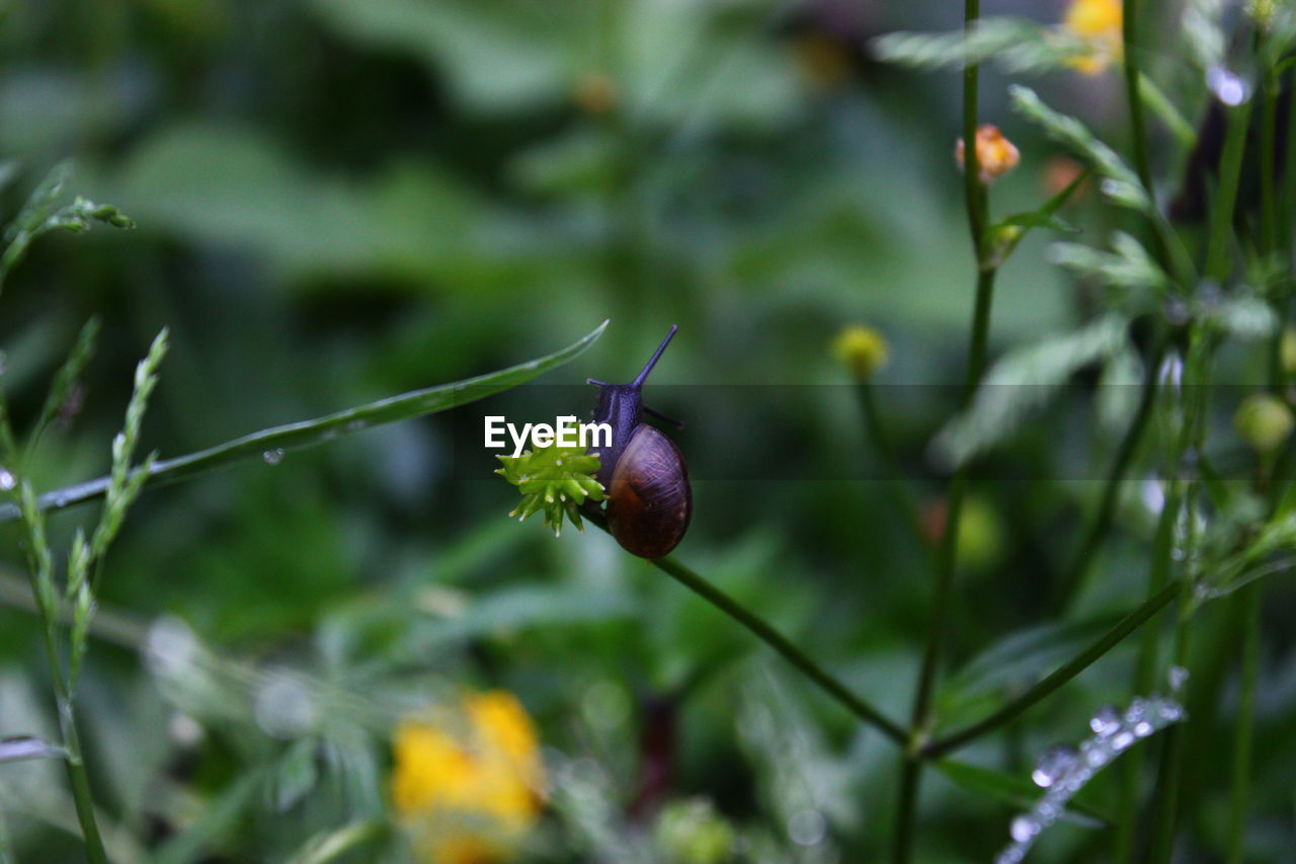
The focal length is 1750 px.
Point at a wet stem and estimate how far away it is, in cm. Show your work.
Pixel: (65, 714)
Edge pixels: (26, 519), (96, 862)
Apparent size = √((96 - 26)² + (862 - 519)²) = 350 px
Physical size ≈ 4.2 cm
Distance = focal length × physical size / apparent size = 1750 × 4.2 / 350 = 21.0 cm
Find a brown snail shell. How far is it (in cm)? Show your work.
Pixel: (649, 494)
Edge pixels: (647, 557), (651, 425)
Apparent size = √((651 - 647)² + (557 - 425)²) = 132 px
Physical size ≈ 1.5 cm
Distance = focal length × physical size / apparent size = 1750 × 1.5 / 132 = 19.9 cm
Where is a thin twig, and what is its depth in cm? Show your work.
Pixel: (1055, 676)
Edge pixels: (925, 757), (1177, 591)
Apparent size = √((1177 - 925)² + (757 - 591)²) = 302 px
Physical size ≈ 3.7 cm
Distance = focal length × physical size / apparent size = 1750 × 3.7 / 302 = 21.4 cm
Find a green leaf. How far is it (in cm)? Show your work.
Pixel: (986, 46)
Edge pixels: (873, 46), (1090, 46)
Apparent size = 1090 - 873 = 217 px
Physical size ≈ 2.8 cm
Distance = focal length × physical size / apparent size = 1750 × 2.8 / 217 = 22.6 cm
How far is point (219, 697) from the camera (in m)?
0.317
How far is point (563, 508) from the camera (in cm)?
19.9
